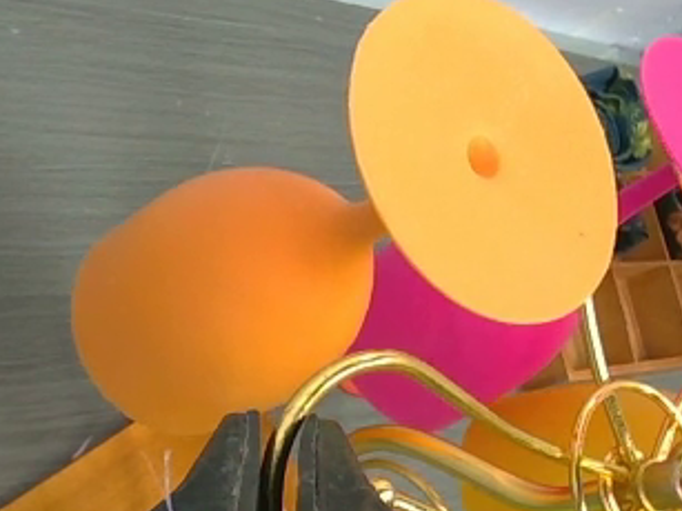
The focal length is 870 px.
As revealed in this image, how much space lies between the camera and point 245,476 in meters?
0.11

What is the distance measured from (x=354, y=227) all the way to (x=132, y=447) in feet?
0.87

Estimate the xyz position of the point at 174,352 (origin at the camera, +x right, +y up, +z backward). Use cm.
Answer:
(-5.1, -3.0, -26.1)

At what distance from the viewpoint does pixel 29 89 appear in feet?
1.70

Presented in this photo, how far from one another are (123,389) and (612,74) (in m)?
0.62

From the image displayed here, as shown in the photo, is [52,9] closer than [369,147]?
No

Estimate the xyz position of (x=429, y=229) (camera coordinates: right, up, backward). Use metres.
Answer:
(0.017, 0.005, -0.175)

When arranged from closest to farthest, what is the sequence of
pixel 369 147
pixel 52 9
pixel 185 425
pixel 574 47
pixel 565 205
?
1. pixel 369 147
2. pixel 565 205
3. pixel 185 425
4. pixel 52 9
5. pixel 574 47

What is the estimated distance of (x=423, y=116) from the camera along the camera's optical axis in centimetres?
18.4

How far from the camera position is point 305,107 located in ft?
2.13

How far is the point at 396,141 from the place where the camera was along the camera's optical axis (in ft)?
0.58

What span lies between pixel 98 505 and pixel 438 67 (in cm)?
33.0

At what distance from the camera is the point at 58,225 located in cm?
50.0

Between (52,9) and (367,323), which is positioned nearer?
(367,323)

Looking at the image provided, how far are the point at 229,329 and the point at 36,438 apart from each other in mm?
249

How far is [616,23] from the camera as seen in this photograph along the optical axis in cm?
92.2

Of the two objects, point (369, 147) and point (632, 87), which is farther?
point (632, 87)

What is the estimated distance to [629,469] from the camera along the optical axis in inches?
8.88

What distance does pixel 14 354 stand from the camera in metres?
0.46

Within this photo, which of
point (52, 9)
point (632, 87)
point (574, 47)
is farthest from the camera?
point (574, 47)

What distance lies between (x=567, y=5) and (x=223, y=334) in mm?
709

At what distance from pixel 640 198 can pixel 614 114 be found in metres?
0.52

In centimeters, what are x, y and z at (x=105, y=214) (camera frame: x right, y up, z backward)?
(-14.2, 2.4, -52.1)
